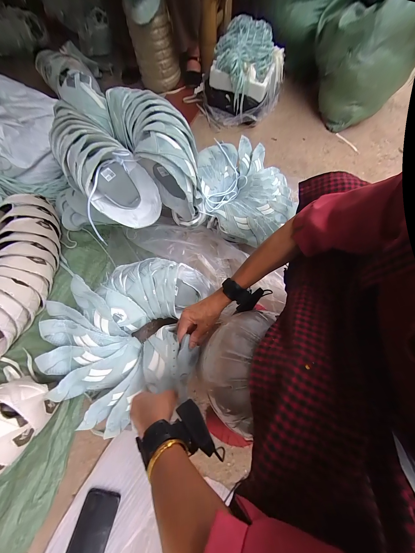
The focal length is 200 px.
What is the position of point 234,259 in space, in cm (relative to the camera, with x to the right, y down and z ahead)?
(9.2, -5.9, 67.9)

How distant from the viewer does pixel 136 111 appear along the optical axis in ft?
1.63

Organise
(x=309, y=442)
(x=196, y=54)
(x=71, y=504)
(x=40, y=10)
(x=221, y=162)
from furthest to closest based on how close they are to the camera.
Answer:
(x=40, y=10), (x=196, y=54), (x=221, y=162), (x=71, y=504), (x=309, y=442)

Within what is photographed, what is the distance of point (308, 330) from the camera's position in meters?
0.24

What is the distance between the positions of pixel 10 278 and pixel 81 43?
4.810 feet

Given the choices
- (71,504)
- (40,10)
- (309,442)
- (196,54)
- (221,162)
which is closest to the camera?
(309,442)

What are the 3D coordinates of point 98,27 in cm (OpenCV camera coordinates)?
(-54.0, -122.9, 99.1)

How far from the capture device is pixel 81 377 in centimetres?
42.3

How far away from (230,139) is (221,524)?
118.7 centimetres

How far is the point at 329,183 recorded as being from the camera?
0.37 m

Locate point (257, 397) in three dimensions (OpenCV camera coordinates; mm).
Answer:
(62, 147, 245)

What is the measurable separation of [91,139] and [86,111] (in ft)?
0.28

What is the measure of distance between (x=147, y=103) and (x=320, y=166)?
0.78 metres

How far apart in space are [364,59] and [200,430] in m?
1.38

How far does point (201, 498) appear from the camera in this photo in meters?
0.19

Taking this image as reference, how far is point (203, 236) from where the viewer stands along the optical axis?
0.71 meters

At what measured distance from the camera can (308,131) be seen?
3.295ft

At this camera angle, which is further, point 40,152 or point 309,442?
point 40,152

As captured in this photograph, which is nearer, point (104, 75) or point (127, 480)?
point (127, 480)

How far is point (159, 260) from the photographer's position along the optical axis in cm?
58.9

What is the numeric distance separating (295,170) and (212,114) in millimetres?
470

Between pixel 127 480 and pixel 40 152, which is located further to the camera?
pixel 40 152

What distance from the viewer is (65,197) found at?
0.65m
